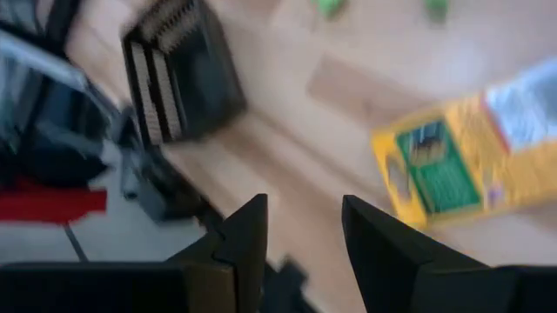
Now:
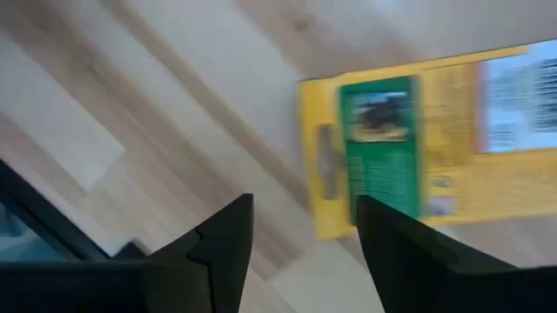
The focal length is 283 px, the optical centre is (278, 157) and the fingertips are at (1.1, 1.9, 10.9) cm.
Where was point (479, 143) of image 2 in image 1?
[506, 147]
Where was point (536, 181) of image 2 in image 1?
out of view
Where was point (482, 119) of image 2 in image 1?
[501, 130]
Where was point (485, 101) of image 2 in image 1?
[497, 119]
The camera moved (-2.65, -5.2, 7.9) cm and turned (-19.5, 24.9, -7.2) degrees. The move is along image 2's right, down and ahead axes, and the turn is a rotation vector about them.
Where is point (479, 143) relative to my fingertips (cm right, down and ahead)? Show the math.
Match in image 1: (506, 147)
Lens distortion: small
Corrected for the turn = (506, 147) rotated by (19.5, -24.9, 7.2) degrees = (359, 75)
Parallax in x = 359 - 479 = -120 px
Pixels from centre = 359 - 278 = 81 px
Depth = (focal length × move right - pixels from centre × move ahead) / parallax = (283 × (-2.65) - 81 × 7.9) / (-120) = (-749.95 - 639.9) / (-120) = -1389.85 / (-120) = 11.6 cm
Right of the camera ≈ 8.4 cm
Down from the camera ≈ -0.6 cm
From the fingertips = (right, down, depth) - fingertips = (8.4, -0.6, 11.6) - (1.1, 1.9, 10.9) = (7.3, -2.5, 0.7) cm
Between the fingers? no
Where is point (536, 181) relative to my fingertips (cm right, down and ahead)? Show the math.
Match in image 1: out of view, so can't triangulate
Depth ≈ 11.5 cm
Right of the camera = (x - centre x) × depth / focal length = (536 - 278) × 11.5 / 283 = 10.5 cm
Down from the camera = (y - centre y) × depth / focal length = (181 - 157) × 11.5 / 283 = 1.0 cm
From the fingertips = (right, down, depth) - fingertips = (10.5, 1.0, 11.5) - (1.1, 1.9, 10.9) = (9.4, -0.9, 0.6) cm
Between the fingers? no
